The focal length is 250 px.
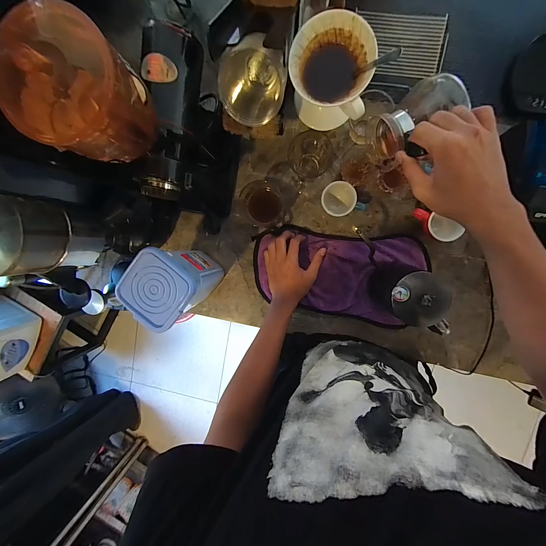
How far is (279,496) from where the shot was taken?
0.188 m

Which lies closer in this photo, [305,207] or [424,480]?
[424,480]

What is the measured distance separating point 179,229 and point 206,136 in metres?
0.204

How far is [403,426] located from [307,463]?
107 millimetres

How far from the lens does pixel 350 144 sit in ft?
1.669

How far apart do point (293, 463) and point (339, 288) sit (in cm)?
36.6

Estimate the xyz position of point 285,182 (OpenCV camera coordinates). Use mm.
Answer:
(26, -189, 522)

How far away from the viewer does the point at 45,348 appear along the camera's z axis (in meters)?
1.204

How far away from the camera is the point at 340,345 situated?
0.426 meters

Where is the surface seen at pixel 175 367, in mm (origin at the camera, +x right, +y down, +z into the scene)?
(-638, 622, 1643)

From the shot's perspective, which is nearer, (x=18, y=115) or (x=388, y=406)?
(x=18, y=115)

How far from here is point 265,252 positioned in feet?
1.698

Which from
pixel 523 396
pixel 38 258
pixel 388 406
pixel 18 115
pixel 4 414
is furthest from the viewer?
pixel 4 414

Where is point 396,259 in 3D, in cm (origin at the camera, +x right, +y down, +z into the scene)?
(25.2, -2.7, 51.1)

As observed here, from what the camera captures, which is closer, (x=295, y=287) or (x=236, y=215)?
(x=295, y=287)

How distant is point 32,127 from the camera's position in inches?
8.68

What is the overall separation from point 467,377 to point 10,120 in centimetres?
77.8

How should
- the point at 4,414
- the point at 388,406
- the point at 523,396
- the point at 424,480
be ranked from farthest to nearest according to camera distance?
the point at 4,414 > the point at 523,396 > the point at 388,406 > the point at 424,480

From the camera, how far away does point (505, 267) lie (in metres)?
0.280

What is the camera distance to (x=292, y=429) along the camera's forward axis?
0.248 metres

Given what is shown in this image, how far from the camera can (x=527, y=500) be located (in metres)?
0.181

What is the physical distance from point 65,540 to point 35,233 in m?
1.499

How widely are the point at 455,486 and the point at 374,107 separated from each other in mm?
536
